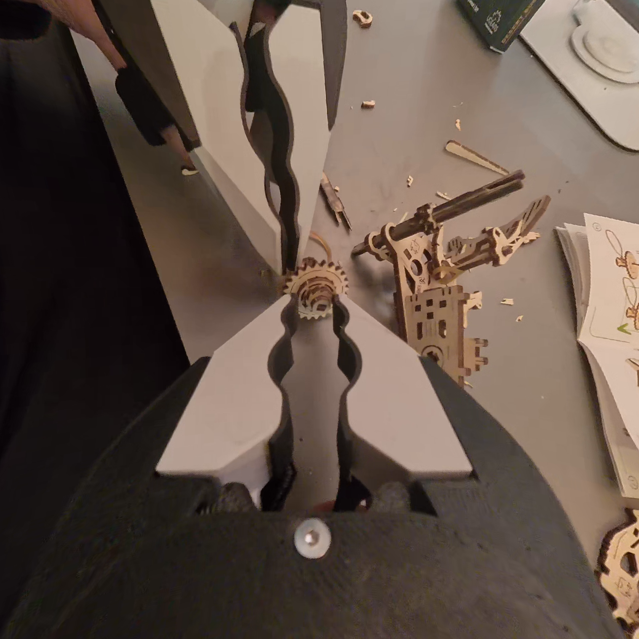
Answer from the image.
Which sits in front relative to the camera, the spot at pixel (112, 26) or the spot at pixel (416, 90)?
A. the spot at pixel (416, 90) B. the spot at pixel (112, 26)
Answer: B
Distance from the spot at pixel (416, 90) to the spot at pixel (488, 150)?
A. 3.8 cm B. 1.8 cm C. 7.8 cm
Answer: C
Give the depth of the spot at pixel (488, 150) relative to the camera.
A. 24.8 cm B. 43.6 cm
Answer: A
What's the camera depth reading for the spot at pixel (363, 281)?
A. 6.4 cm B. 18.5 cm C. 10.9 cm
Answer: B
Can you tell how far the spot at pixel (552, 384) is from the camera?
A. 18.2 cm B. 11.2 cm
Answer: A
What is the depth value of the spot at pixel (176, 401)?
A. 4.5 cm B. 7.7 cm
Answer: B
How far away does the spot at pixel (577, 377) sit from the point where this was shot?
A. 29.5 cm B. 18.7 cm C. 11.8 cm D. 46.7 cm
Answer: B
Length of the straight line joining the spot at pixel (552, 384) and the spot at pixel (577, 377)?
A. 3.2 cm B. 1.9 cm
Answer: B
